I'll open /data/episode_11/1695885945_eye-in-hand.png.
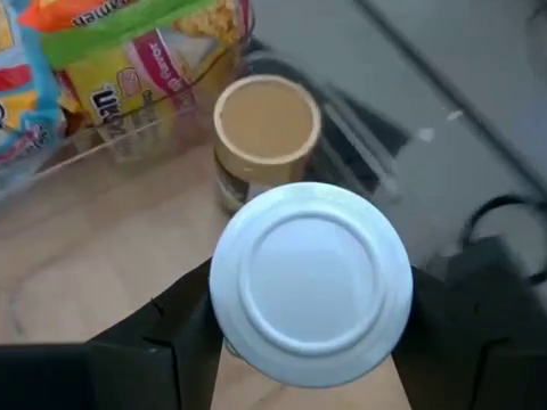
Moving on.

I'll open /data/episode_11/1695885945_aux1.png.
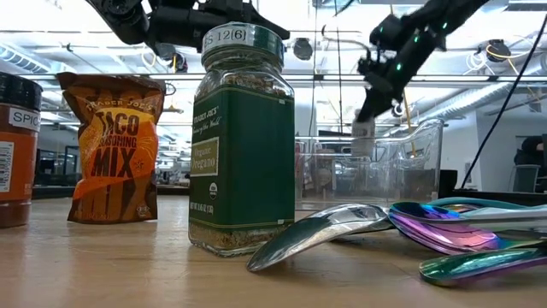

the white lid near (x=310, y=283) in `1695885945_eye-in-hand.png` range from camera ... 3.2 inches
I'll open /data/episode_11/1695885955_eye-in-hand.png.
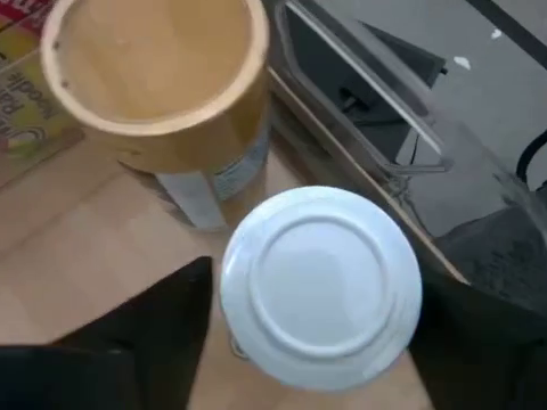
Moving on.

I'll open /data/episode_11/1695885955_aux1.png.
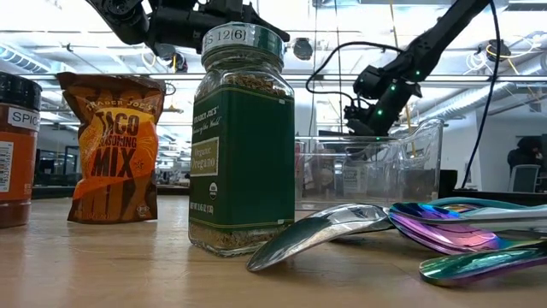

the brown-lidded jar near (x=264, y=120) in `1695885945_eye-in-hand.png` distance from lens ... 7.9 inches
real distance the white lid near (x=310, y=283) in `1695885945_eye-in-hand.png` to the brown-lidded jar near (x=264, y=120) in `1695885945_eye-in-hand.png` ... 5.4 inches
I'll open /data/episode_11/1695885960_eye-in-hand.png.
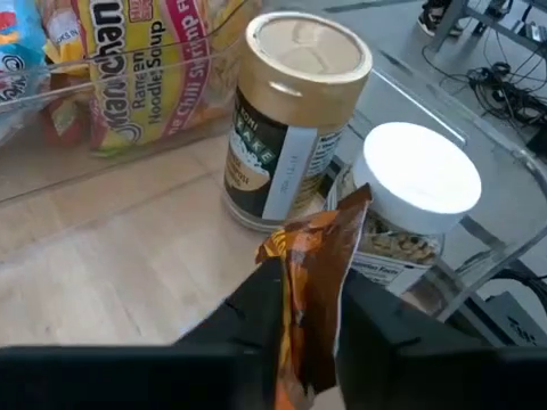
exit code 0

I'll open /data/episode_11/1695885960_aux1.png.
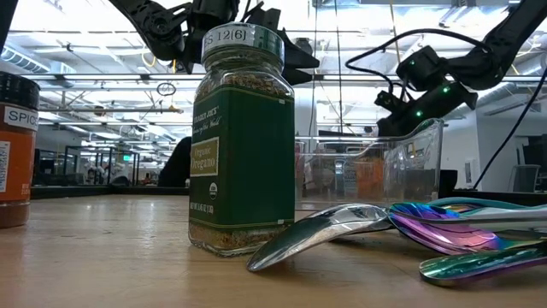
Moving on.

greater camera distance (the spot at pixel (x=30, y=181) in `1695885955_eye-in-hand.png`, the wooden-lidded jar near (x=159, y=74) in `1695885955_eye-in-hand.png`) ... the spot at pixel (x=30, y=181) in `1695885955_eye-in-hand.png`
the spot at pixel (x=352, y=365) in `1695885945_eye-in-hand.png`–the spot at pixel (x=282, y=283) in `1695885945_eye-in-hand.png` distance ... 0.9 inches
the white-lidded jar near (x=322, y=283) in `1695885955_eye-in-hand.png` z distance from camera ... 3.4 inches
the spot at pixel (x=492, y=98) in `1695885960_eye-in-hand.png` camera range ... 82.8 inches
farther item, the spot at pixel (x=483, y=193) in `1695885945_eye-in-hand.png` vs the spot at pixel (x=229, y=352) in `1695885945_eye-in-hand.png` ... the spot at pixel (x=483, y=193) in `1695885945_eye-in-hand.png`
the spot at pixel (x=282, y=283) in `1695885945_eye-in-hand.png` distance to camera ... 3.2 inches
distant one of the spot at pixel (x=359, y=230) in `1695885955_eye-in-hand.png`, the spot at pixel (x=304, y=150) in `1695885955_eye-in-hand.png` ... the spot at pixel (x=304, y=150) in `1695885955_eye-in-hand.png`
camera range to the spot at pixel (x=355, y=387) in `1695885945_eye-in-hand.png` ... 10.2 inches
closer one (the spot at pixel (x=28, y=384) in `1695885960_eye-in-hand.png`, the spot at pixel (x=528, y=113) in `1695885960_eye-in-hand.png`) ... the spot at pixel (x=28, y=384) in `1695885960_eye-in-hand.png`
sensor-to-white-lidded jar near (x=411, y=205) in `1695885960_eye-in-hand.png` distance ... 4.7 inches
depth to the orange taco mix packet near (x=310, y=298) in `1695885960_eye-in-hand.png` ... 3.5 inches
